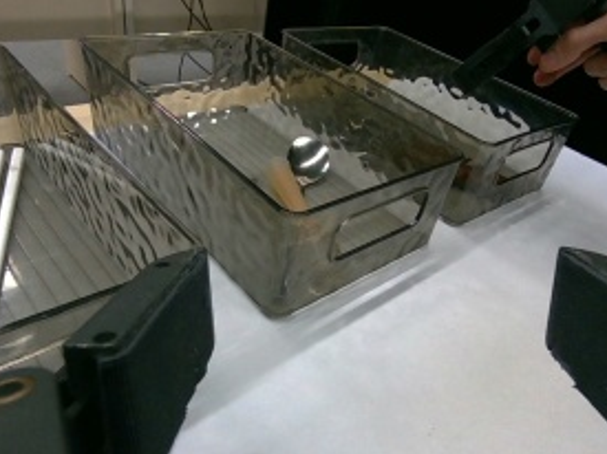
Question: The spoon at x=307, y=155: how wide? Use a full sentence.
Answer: The real width of the spoon at x=307, y=155 is roughly 0.030 m.

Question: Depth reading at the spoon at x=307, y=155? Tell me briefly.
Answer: The depth at the spoon at x=307, y=155 is 0.379 m.

